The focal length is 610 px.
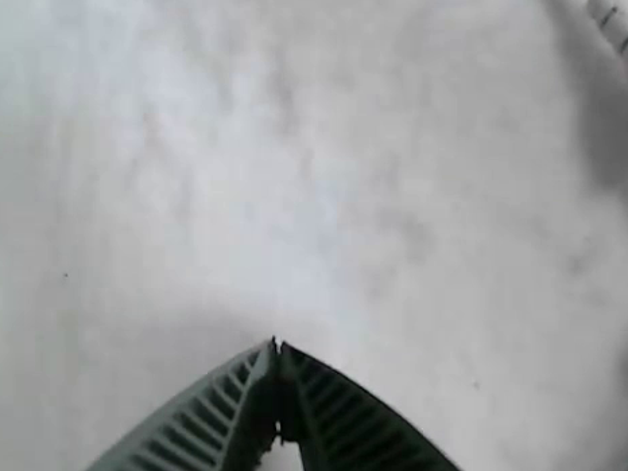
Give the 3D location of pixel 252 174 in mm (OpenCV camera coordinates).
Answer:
(-15, -15, 150)

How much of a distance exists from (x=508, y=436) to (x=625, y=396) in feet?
0.084

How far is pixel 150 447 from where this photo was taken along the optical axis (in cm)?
9.5

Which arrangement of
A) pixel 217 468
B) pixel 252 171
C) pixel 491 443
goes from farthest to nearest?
pixel 252 171, pixel 491 443, pixel 217 468

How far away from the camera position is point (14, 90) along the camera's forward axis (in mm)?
167

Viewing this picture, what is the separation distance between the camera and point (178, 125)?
15.6 centimetres

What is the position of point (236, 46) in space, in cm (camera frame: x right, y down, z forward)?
(-2.0, -4.9, 15.8)

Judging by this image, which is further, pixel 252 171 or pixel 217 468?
pixel 252 171

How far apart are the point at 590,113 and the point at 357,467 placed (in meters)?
0.097

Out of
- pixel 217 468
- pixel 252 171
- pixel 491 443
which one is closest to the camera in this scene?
pixel 217 468

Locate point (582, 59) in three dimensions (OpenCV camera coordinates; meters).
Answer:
(0.062, -0.041, 0.142)

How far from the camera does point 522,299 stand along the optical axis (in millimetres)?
134

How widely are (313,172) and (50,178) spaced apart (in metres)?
0.070

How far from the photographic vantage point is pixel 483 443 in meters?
0.130

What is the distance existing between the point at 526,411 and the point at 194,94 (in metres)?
0.109

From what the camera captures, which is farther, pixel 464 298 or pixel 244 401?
pixel 464 298

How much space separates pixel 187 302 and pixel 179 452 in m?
0.059

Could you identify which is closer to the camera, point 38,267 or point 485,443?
point 485,443

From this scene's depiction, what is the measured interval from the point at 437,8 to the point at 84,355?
12.1 centimetres

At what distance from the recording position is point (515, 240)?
0.137 meters

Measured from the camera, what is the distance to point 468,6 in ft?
0.488

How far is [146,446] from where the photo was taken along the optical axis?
0.094 meters

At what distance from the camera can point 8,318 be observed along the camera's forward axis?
154 mm
